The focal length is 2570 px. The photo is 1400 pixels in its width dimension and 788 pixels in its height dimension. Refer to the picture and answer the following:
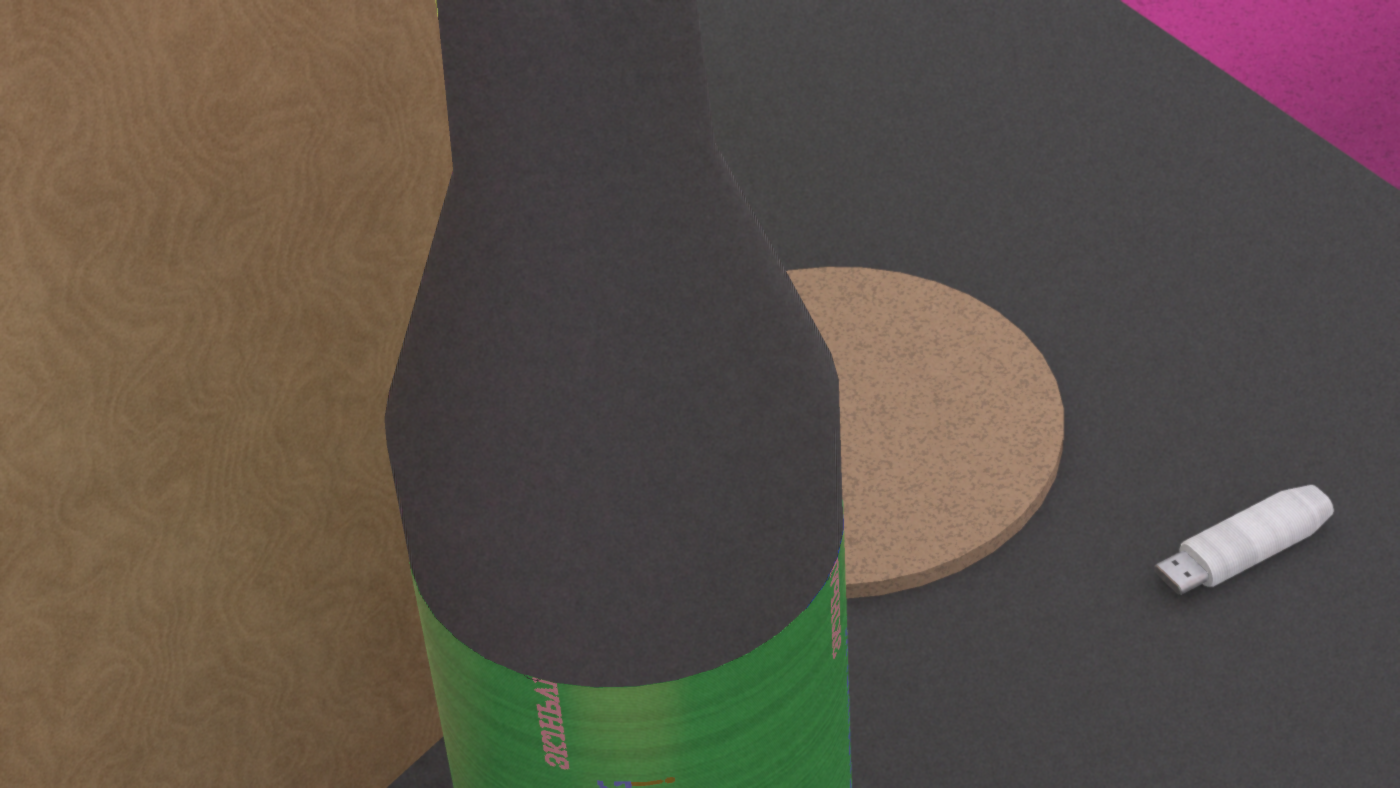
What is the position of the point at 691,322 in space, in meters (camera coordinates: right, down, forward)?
(-0.001, -0.009, 0.307)

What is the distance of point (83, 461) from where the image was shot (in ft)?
1.212

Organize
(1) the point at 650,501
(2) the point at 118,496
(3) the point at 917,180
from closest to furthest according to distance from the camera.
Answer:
(1) the point at 650,501 → (2) the point at 118,496 → (3) the point at 917,180

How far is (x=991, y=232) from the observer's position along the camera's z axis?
57.4cm

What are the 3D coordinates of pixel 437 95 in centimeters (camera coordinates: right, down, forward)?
(-4.1, -4.6, 39.9)

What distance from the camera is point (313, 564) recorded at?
1.388 feet

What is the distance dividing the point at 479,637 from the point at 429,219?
97mm

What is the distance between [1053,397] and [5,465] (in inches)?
9.46

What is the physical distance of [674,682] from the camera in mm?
332

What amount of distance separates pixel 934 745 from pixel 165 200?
183 millimetres

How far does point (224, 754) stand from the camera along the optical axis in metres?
0.425

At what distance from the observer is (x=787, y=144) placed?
1.974 feet

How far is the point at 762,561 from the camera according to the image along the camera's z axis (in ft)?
1.068

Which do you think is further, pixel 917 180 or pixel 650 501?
pixel 917 180

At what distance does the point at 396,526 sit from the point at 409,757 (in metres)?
0.055

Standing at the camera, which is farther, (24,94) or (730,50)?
(730,50)

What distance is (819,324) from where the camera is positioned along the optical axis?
548 millimetres

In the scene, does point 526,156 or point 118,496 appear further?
point 118,496

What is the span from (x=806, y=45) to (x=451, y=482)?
33.0 cm

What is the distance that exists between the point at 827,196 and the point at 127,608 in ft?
0.790

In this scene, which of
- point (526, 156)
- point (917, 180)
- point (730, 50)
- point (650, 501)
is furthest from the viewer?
point (730, 50)

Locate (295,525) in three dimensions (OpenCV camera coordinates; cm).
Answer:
(-6.5, 2.1, 41.5)

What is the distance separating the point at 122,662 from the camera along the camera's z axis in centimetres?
39.5
